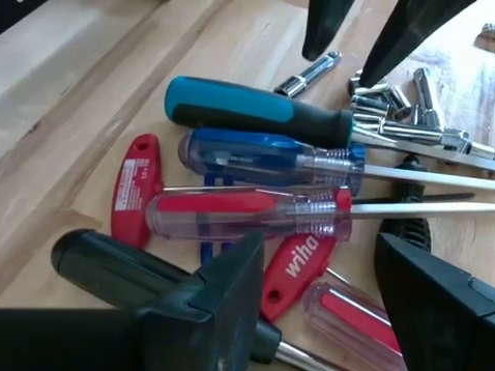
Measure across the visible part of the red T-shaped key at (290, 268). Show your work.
Physical size: about 2.3 cm
Edges: (274, 254), (308, 285)
Apparent size = sqrt((308 - 274)^2 + (285 - 254)^2) = 46 px
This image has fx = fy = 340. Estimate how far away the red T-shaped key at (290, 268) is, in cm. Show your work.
Depth = focal length * physical size / apparent size = 340 * 2.3 / 46 = 17.0 cm
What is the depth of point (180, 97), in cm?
20.7
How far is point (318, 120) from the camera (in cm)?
20.6
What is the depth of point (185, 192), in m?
0.176
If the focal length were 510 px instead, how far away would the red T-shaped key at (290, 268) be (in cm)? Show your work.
Depth = focal length * physical size / apparent size = 510 * 2.3 / 46 = 25.5 cm
